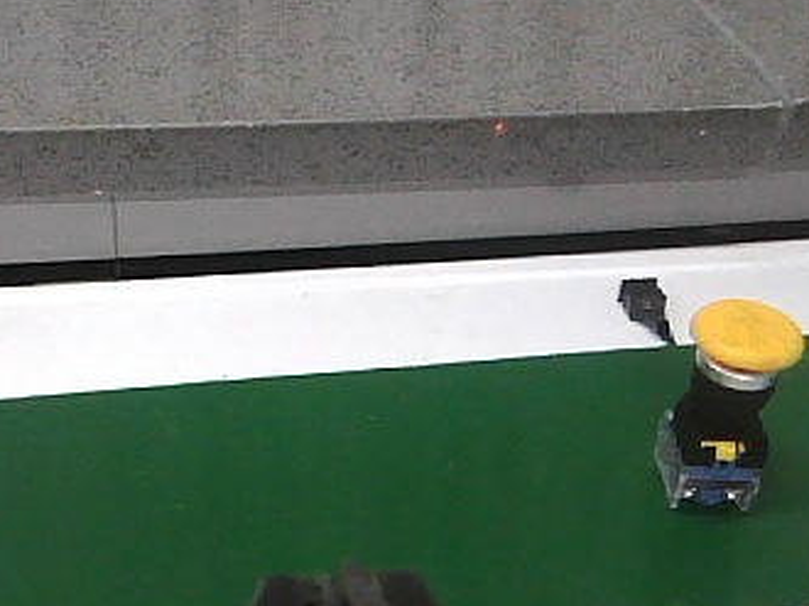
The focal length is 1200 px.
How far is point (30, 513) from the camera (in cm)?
43.9
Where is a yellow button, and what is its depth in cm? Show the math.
Location: (748, 334)
Opposite edges: (695, 336), (802, 336)
Span in pixels = 802 - 695 = 107 px
True span ≈ 3.5 cm
Distance from the camera = focal length · true span / span in pixels = 1200 · 3.5 / 107 = 39.3 cm
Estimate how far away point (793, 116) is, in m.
0.675
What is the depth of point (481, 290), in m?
0.683
